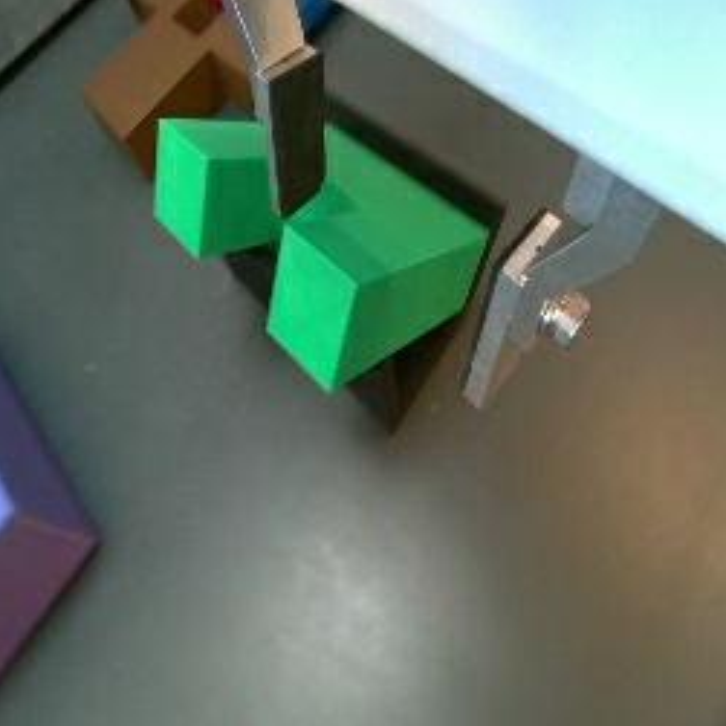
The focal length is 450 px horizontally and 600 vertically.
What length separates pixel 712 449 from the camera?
0.620 ft

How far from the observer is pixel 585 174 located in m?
0.09

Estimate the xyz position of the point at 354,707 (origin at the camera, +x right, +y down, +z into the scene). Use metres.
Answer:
(-0.003, 0.102, 0.177)

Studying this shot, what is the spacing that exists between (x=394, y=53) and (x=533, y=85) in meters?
0.26

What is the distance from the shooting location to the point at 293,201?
156 millimetres

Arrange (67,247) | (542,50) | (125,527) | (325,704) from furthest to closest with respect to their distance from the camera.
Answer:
(67,247)
(125,527)
(325,704)
(542,50)

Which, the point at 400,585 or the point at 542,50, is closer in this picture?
the point at 542,50

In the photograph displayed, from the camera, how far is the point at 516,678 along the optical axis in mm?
173

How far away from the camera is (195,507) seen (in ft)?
0.70

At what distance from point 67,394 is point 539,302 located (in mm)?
252

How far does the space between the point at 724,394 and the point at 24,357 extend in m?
0.36

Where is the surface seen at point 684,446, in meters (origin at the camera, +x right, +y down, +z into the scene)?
(0.135, 0.026, 0.191)

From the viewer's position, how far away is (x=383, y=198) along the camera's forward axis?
0.19 m

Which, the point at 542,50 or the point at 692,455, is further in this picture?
the point at 692,455

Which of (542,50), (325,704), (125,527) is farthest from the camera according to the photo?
(125,527)

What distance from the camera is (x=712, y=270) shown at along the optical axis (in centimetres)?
21.5

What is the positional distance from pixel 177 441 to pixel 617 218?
0.21 meters

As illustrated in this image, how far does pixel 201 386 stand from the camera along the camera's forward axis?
237 mm

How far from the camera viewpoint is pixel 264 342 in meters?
0.24

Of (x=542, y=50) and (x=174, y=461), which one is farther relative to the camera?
(x=174, y=461)

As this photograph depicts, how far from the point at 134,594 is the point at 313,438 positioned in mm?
99

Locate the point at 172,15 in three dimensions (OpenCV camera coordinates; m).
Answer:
(-0.130, -0.177, 0.302)
